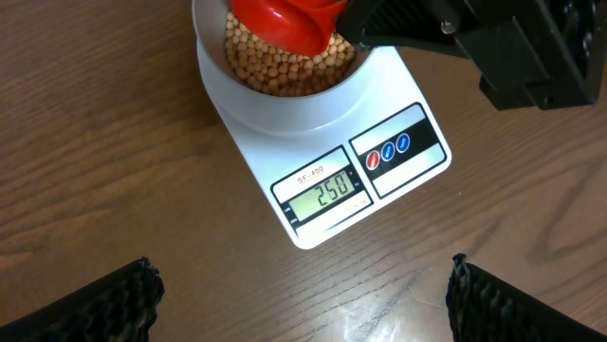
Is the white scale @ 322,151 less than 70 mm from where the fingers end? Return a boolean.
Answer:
False
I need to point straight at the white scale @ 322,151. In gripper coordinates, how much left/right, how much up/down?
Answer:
14 mm to the right, 22 mm down.
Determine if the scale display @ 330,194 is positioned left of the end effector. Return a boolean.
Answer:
False
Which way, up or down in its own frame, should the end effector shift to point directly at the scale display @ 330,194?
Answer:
Down.
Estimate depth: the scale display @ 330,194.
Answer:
250 mm.
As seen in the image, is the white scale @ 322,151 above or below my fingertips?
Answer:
Above.
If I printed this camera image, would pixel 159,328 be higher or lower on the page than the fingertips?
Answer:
Lower.
